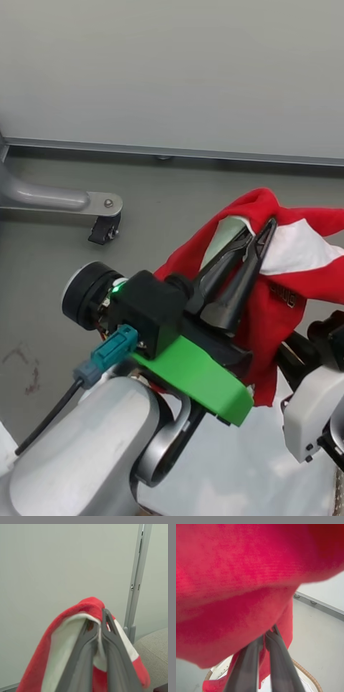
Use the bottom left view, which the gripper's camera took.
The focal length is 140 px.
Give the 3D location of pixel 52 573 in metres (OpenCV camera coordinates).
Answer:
(-0.117, -0.134, 0.547)

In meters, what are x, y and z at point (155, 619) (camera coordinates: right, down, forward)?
(0.503, 0.080, 0.960)

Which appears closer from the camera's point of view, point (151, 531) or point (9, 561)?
point (9, 561)

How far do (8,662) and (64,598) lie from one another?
1.124ft

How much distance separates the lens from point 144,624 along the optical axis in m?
0.931

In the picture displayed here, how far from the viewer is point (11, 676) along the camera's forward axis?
62.2 centimetres

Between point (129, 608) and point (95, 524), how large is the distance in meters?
0.479

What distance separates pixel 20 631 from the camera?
0.573 metres

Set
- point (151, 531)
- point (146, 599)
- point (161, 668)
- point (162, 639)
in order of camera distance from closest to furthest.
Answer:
point (161, 668) → point (162, 639) → point (151, 531) → point (146, 599)

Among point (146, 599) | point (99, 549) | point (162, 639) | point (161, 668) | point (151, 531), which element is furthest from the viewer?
point (146, 599)

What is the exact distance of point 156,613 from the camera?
941 millimetres

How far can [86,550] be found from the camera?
576 millimetres

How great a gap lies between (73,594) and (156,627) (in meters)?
0.710

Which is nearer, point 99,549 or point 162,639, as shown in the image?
point 162,639

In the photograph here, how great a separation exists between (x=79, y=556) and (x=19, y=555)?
0.716 ft

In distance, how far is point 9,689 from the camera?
700 mm

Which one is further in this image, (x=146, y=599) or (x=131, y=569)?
(x=146, y=599)

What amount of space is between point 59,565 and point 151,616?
70.2cm

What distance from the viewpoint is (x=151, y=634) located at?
58.1 centimetres

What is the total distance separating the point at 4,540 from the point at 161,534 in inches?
29.10

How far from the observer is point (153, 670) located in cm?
45.9

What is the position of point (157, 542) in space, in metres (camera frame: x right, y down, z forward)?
(0.399, -0.352, 0.725)

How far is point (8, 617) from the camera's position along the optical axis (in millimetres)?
534
